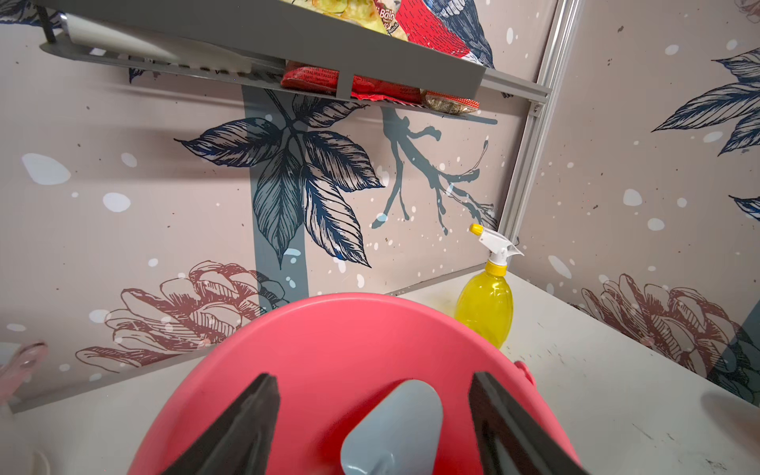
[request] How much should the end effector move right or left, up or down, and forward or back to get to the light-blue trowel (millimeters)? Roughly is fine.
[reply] right by 16 millimetres, down by 153 millimetres, forward by 69 millimetres
